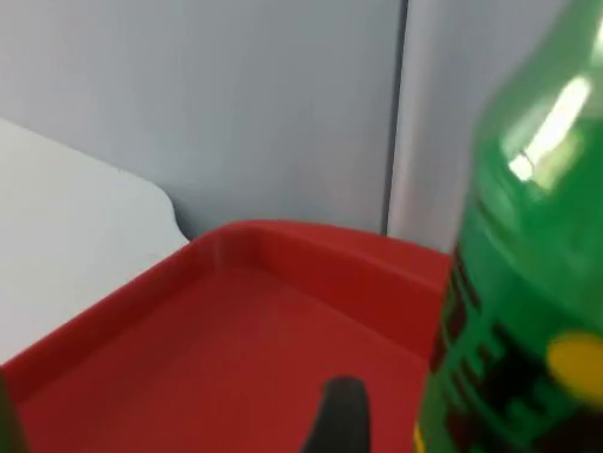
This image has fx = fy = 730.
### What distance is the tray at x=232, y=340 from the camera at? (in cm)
30.9 cm

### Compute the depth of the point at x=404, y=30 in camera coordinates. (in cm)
25.7 cm

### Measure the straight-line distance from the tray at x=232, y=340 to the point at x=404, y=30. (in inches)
5.7 in

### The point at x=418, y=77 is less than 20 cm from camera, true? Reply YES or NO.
NO

